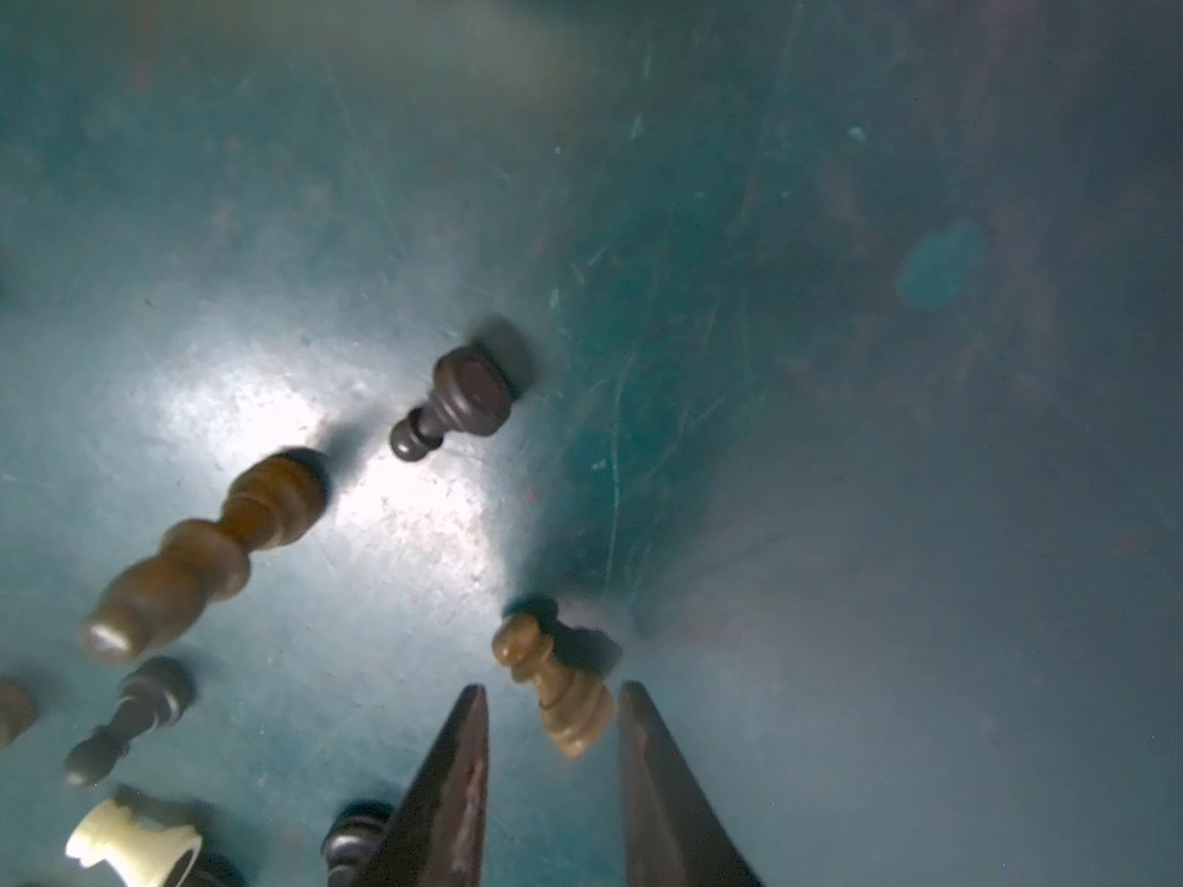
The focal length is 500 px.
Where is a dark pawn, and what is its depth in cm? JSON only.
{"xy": [456, 398], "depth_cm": 8.6}
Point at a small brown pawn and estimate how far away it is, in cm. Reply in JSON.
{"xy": [520, 647], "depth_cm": 10.8}
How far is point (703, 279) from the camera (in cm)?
9.2
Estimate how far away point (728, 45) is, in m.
0.081
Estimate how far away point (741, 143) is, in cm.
8.5
